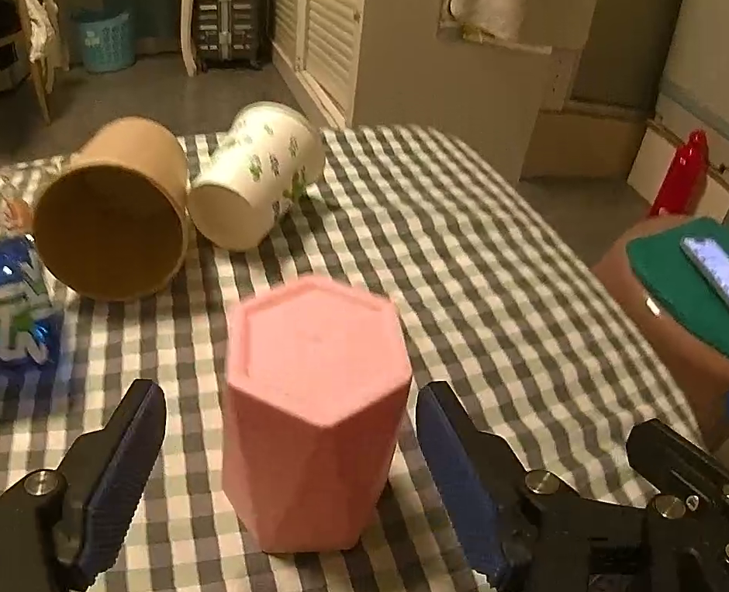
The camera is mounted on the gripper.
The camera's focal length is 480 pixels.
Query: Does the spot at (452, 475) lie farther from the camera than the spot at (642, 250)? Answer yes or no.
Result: no
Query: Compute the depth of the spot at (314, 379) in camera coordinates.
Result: ~117 mm
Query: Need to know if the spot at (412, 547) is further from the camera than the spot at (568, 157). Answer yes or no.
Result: no
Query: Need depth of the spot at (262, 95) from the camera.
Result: ~1799 mm
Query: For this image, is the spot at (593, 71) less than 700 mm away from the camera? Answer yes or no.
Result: no
